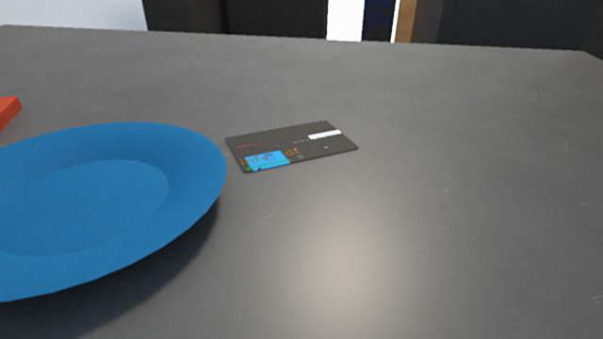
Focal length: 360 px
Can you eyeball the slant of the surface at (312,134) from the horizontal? 0°
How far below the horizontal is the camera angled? 32°
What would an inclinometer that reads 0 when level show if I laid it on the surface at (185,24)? 90°
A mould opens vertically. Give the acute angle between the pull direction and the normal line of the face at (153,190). 0°
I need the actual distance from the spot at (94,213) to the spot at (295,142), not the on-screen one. 5.3 inches
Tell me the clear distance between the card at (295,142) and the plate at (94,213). 0.7 inches
